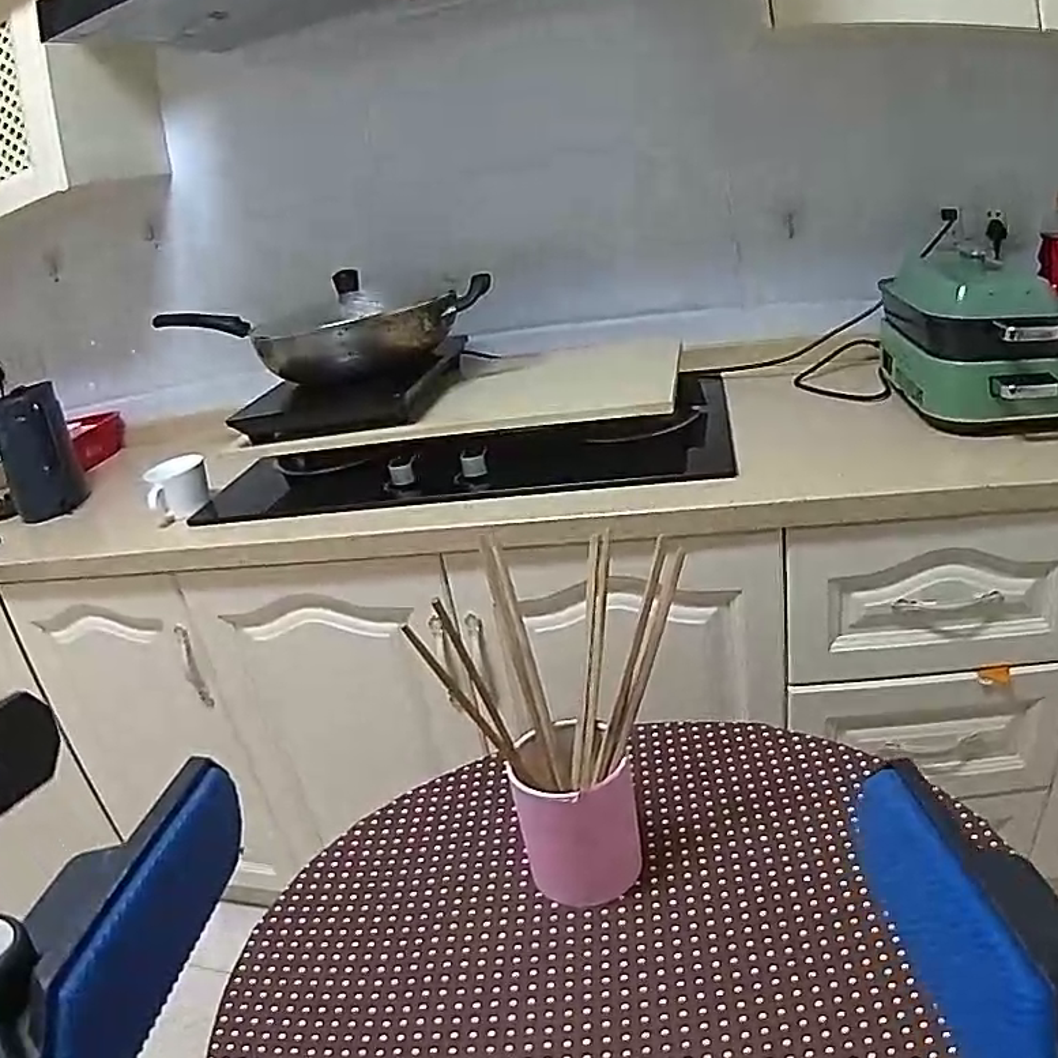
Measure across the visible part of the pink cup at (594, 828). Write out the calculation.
Real span ≈ 7.6 cm
Opposite edges: (522, 840), (637, 822)
Span in pixels = √((637 - 522)² + (840 - 822)²) = 116 px
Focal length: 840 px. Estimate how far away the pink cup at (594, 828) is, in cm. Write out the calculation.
Depth = focal length × real span / span in pixels = 840 × 7.6 / 116 = 55.0 cm
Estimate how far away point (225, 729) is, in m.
1.182
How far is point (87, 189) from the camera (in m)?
1.187
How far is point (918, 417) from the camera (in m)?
1.040
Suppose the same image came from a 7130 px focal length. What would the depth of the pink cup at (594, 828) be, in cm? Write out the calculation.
Depth = focal length × real span / span in pixels = 7130 × 7.6 / 116 = 467.1 cm
